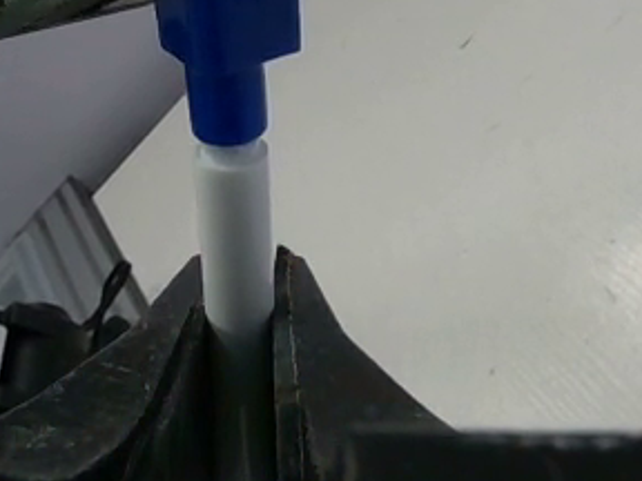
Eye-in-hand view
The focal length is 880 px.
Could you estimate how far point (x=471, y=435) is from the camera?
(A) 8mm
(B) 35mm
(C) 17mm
B
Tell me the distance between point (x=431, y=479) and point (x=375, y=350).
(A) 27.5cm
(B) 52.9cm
B
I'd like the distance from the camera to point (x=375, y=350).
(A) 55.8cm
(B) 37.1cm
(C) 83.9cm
A
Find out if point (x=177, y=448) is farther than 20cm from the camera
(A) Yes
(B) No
B
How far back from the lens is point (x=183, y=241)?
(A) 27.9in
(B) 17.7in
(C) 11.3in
A
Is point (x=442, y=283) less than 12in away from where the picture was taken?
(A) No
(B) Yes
A
